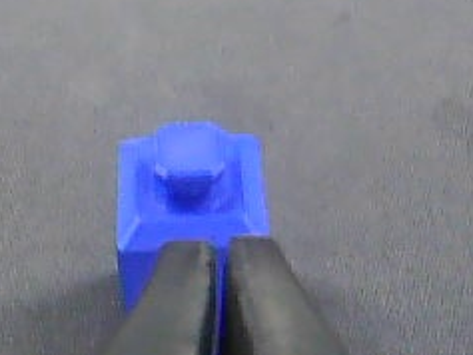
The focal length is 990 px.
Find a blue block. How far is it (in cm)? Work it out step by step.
Position in the image: (192, 186)
Endpoints: (115, 220), (264, 204)
Apparent span = sqrt((264 - 115)^2 + (220 - 204)^2) = 150 px
True span: about 4.7 cm
Depth = focal length * true span / apparent span = 990 * 4.7 / 150 = 31.0 cm
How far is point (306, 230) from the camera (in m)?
0.389
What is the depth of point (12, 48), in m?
0.471
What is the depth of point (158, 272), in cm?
11.2
